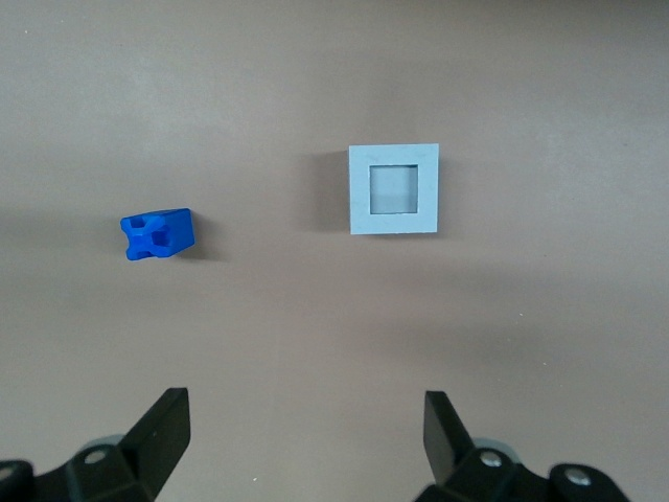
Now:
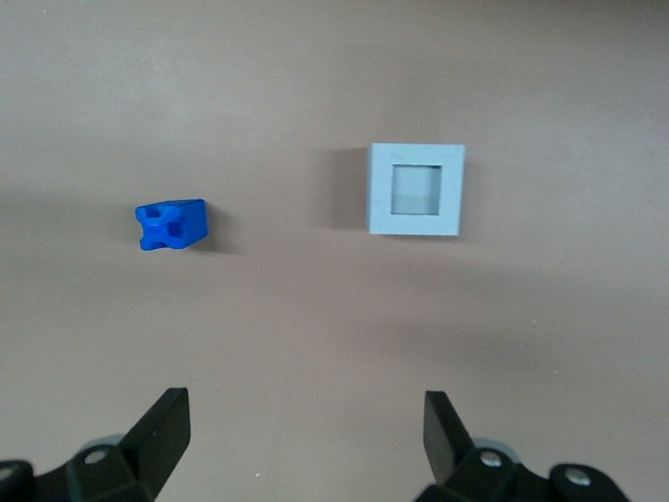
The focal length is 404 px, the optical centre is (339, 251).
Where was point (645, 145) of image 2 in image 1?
[618, 137]
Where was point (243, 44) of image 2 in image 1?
[220, 55]
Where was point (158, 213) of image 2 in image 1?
[143, 223]
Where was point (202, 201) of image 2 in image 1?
[187, 210]
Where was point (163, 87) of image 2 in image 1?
[144, 100]
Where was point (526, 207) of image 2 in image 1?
[505, 202]
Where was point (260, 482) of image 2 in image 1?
[258, 486]
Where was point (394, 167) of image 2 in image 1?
[371, 168]
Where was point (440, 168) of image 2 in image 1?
[416, 167]
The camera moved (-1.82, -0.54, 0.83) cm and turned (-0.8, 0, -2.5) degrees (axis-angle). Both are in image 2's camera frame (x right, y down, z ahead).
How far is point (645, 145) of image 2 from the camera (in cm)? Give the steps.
Same point in image 1: (618, 137)
Lens distortion: small
Corrected for the turn = (618, 137) rotated by (0.8, 0, 2.5) degrees = (624, 143)
Parallax in x = 624 - 645 = -21 px
Pixels from centre = 624 - 339 = 285 px
Depth = (focal length · move right - pixels from centre · move ahead) / parallax = (404 · (-1.82) - 285 · 0.83) / (-21) = (-735.28 - 236.55) / (-21) = -971.83 / (-21) = 46.3 cm
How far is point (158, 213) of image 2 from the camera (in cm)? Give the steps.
Same point in image 1: (143, 223)
Lens distortion: small
Corrected for the turn = (143, 223) rotated by (0.8, 0, 2.5) degrees = (144, 209)
Parallax in x = 144 - 158 = -14 px
Pixels from centre = 144 - 339 = -195 px
Depth = (focal length · move right - pixels from centre · move ahead) / parallax = (404 · (-1.82) - (-195) · 0.83) / (-14) = (-735.28 - (-161.85)) / (-14) = -573.43 / (-14) = 41.0 cm
